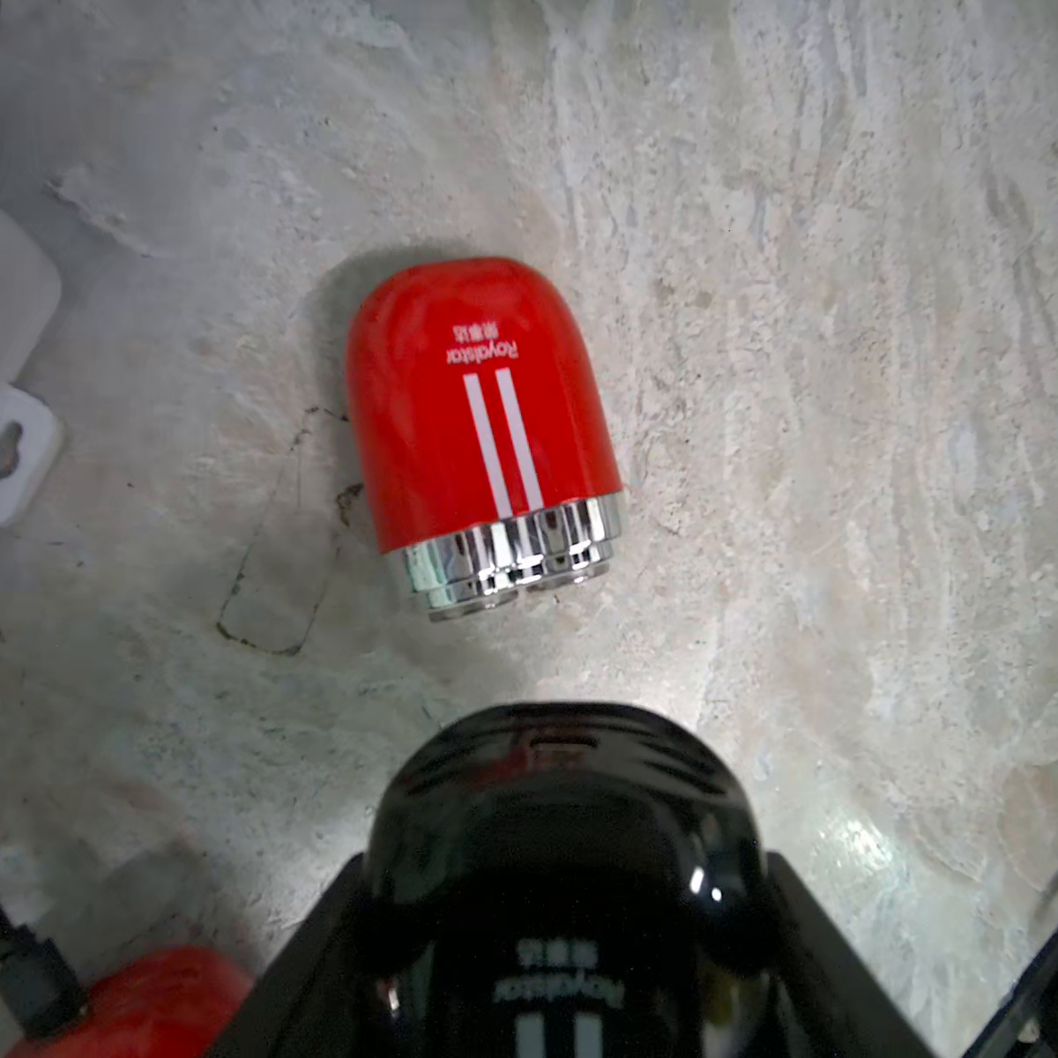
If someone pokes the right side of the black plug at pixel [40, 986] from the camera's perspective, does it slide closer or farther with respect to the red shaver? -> farther
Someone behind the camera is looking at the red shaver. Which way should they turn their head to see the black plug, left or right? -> left
